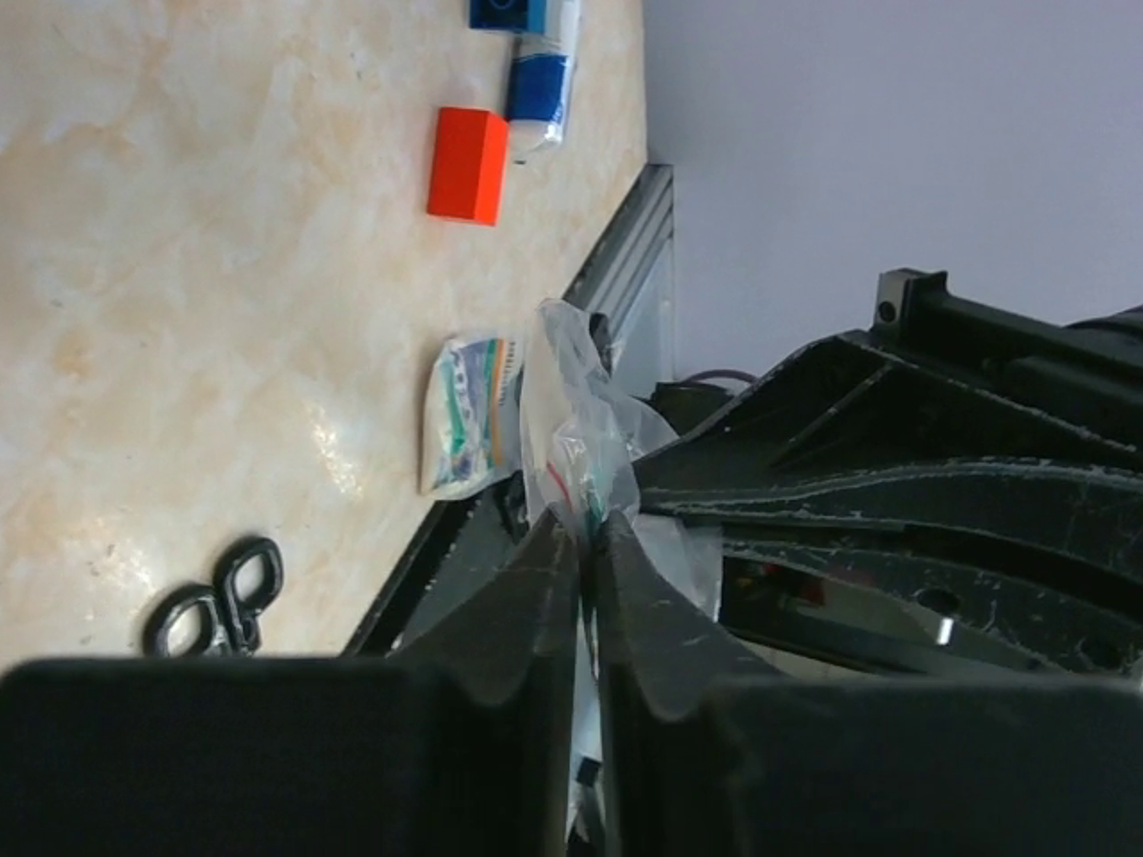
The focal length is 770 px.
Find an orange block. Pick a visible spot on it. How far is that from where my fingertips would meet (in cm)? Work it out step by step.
Where the fingertips would meet: at (582, 529), depth ≈ 14.9 cm
Orange block: at (472, 129), depth ≈ 35.7 cm
Ahead = object depth − fingertip depth = 35.7 − 14.9 = 20.8 cm
Right of the fingertips ≈ -5.1 cm
Down from the fingertips ≈ -15.8 cm
Total distance = √(ahead² + right² + down²) = √(20.8² + (-5.1)² + (-15.8)²) = 26.6 cm
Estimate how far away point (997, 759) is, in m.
0.031
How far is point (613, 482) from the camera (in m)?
0.159
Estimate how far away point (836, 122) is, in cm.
66.6
